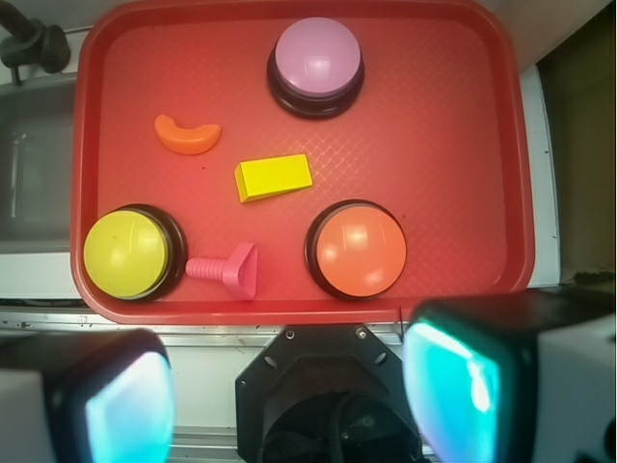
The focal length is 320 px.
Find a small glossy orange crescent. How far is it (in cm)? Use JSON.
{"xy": [186, 135], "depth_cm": 27.4}
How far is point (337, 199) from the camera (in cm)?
28.4
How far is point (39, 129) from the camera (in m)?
0.341
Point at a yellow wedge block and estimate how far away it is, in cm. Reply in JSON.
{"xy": [273, 178], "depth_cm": 27.1}
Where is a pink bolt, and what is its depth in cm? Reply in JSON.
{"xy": [229, 269], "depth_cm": 24.6}
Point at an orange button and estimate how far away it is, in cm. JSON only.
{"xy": [358, 251], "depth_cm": 25.3}
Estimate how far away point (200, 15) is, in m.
0.287
